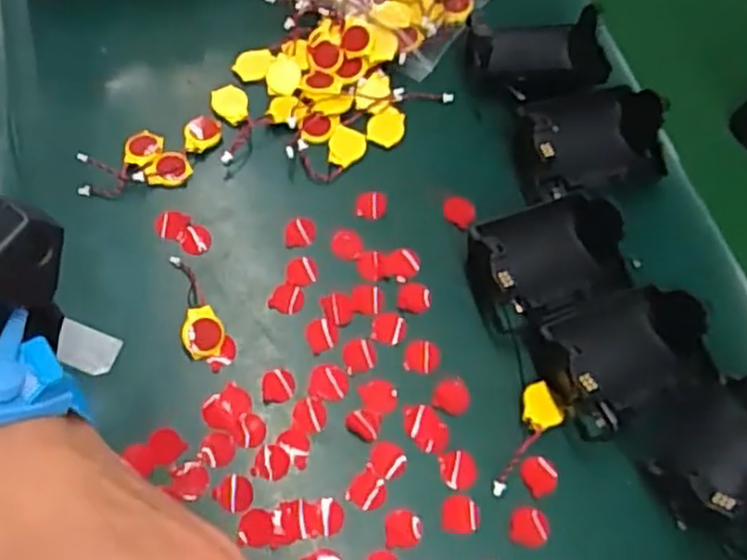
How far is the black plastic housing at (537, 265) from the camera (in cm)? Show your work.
Opposite edges: (467, 283), (623, 228)
Actual size: about 7.9 cm
Size in the image = sqrt((623 - 467)^2 + (283 - 228)^2) = 165 px
Focal length: about 740 px
Depth = focal length * actual size / size in the image = 740 * 7.9 / 165 = 35.4 cm
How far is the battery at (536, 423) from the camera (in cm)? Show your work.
Opposite edges: (540, 379), (502, 496)
Actual size: about 5.5 cm
Size in the image = sqrt((540 - 502)^2 + (496 - 379)^2) = 123 px
Depth = focal length * actual size / size in the image = 740 * 5.5 / 123 = 33.1 cm
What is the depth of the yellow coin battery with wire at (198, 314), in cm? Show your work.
Opposite edges: (171, 256), (213, 361)
Actual size: about 5.5 cm
Size in the image = sqrt((213 - 171)^2 + (361 - 256)^2) = 113 px
Depth = focal length * actual size / size in the image = 740 * 5.5 / 113 = 36.0 cm
